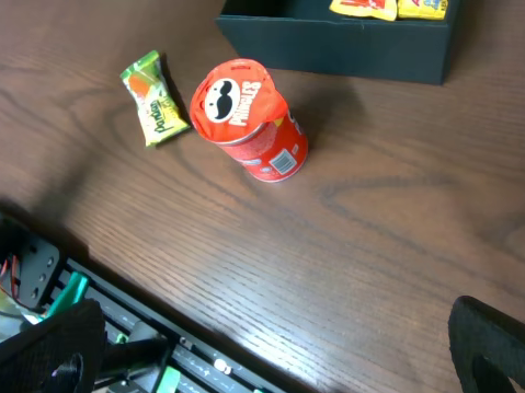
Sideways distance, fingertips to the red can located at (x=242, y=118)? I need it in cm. left: 2.3
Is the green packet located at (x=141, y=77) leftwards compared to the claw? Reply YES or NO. YES
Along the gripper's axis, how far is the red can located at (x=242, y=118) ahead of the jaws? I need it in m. 0.190
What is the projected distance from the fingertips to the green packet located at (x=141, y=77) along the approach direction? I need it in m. 0.372
